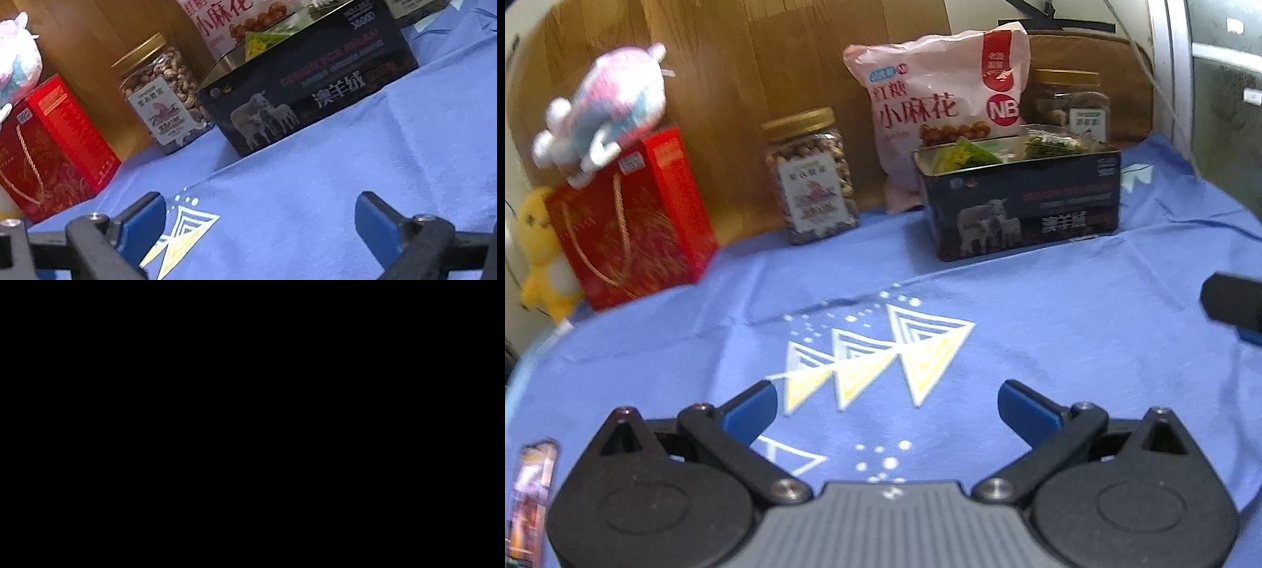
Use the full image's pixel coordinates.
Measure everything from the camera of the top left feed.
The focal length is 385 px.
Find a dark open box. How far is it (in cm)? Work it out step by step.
Location: (309, 81)
Edges: (219, 130), (398, 25)
Span in the image = √((398 - 219)² + (130 - 25)²) = 208 px
Physical span ≈ 20.3 cm
Depth = focal length · physical span / span in the image = 385 · 20.3 / 208 = 37.6 cm
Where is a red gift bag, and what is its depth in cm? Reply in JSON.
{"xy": [47, 152], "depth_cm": 54.8}
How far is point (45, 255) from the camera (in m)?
0.08
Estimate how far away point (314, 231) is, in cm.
23.8
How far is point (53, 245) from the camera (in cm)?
8.0
